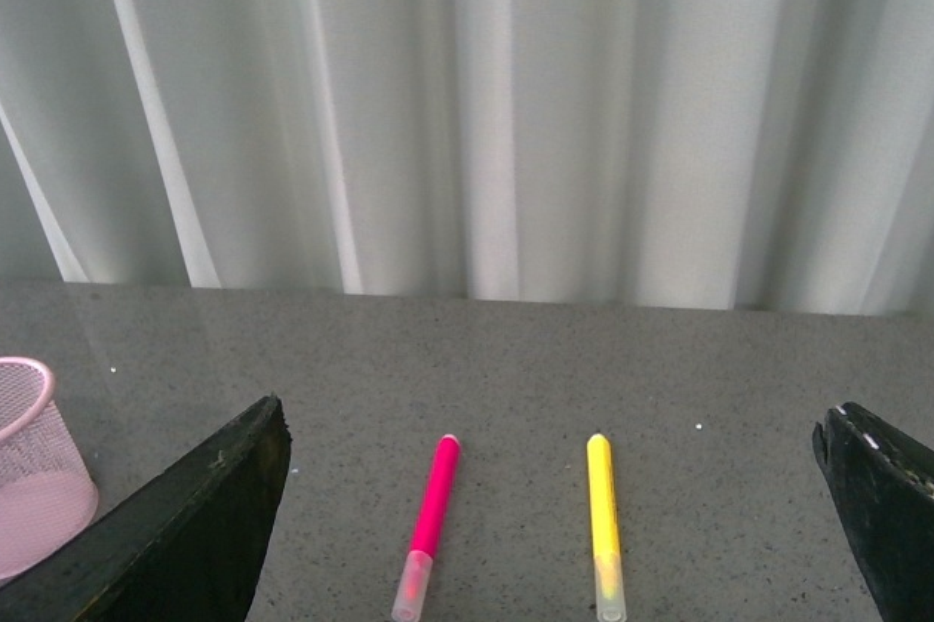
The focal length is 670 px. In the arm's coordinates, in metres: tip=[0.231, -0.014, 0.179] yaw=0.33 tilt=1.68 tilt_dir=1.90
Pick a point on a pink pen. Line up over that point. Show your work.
Pink pen: pixel (423, 563)
Spot straight below the gripper: below the image
Gap right in the image ≈ -0.056 m
Gap up in the image ≈ 0.197 m
Image right, in the arm's axes = (cos(yaw), sin(yaw)) = (cos(0.33), sin(0.33)) = (0.946, 0.324)
Image up, in the arm's axes = (-sin(yaw), cos(yaw)) = (-0.324, 0.946)
Move = gap right × image right + gap up × image up = -0.056 × (0.946, 0.324) + 0.197 × (-0.324, 0.946) = (-0.117, 0.168) m
New position = tip + move = (0.231, -0.014) + (-0.117, 0.168) = (0.114, 0.154) m
Distance to move = √((-0.117)² + 0.168²) = 0.205 m
Lined up to begin with (within 0.02 m)? 0.205 ≥ 0.02, so no
